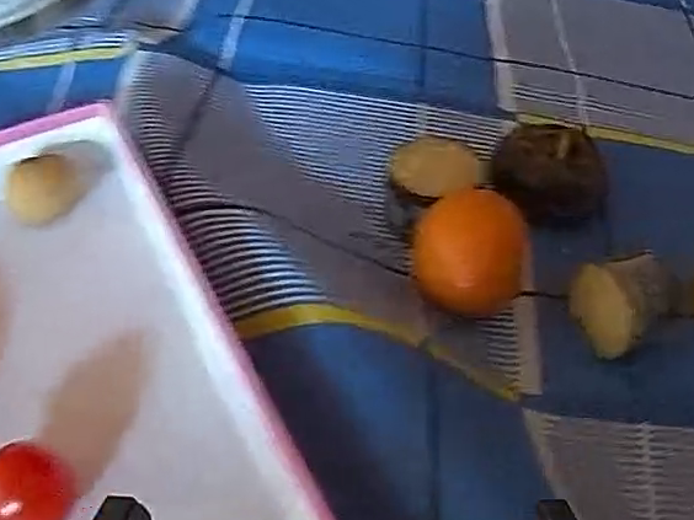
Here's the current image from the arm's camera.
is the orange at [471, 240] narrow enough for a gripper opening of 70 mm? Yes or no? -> yes
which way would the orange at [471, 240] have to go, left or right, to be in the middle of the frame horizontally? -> left
